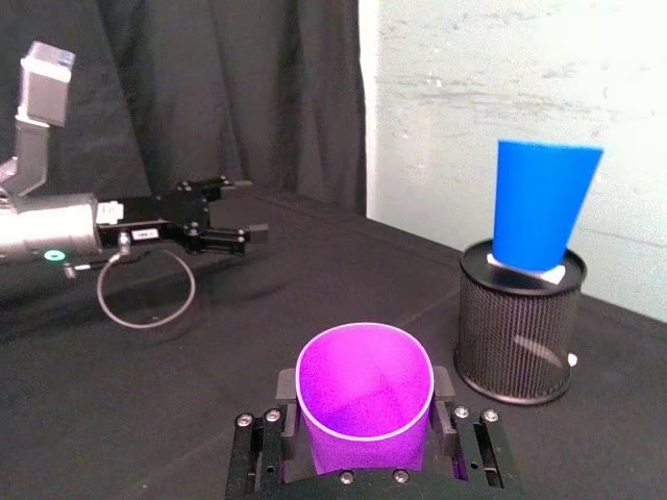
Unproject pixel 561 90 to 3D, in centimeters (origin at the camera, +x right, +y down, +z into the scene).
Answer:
(36.5, -25.7, 64.9)

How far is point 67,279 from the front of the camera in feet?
1.737

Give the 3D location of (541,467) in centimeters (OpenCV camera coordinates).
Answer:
(13.1, 13.6, 25.6)

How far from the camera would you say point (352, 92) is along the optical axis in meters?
0.918

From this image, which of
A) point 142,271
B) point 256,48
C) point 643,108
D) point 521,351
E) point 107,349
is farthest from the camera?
point 256,48

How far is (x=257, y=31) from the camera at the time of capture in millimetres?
796

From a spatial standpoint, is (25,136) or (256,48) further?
(256,48)

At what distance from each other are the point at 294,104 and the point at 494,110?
0.414 meters

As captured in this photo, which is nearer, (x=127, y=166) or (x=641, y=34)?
(x=641, y=34)

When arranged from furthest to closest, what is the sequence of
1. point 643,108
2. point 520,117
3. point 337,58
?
point 337,58 > point 520,117 > point 643,108

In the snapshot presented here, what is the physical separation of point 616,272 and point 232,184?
630mm

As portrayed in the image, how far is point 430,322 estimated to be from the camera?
40.4cm

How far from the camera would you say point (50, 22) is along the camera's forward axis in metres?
0.624

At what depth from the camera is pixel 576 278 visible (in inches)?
10.55

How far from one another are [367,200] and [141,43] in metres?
0.596

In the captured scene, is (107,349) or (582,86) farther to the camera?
(582,86)

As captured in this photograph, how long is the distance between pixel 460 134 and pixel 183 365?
68.3 cm

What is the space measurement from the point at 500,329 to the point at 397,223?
2.527ft

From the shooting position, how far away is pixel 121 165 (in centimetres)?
74.9

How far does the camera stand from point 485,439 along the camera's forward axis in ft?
0.434

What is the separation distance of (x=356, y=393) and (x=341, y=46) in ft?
2.821

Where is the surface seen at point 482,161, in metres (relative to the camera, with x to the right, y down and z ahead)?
(0.292, -0.174, 0.800)

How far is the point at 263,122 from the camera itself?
0.876 meters
